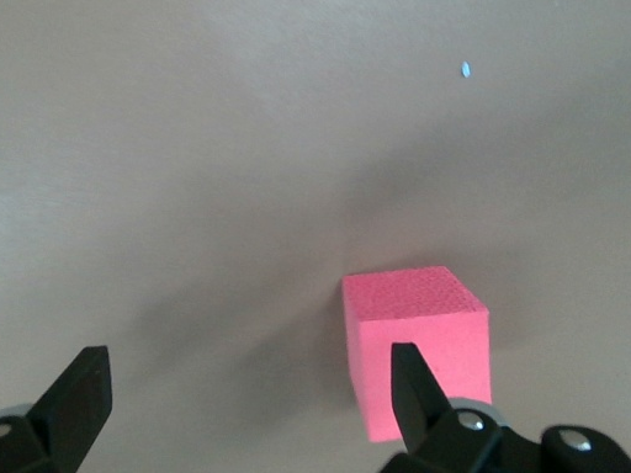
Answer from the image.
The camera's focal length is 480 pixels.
### How deep is the pink block relative to the fingertips, in the gripper's pointing direction in cm?
6.6 cm

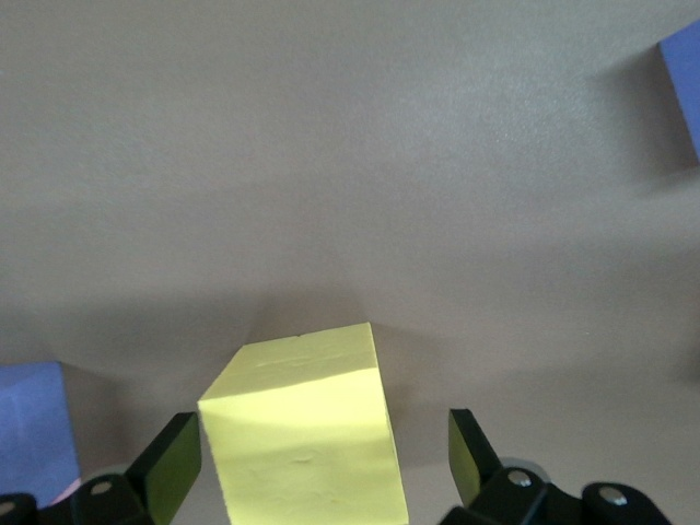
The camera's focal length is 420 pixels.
### How deep is the purple block located at x=37, y=445 relative to the fingertips, in the gripper's pointing direction in cm?
2.1 cm

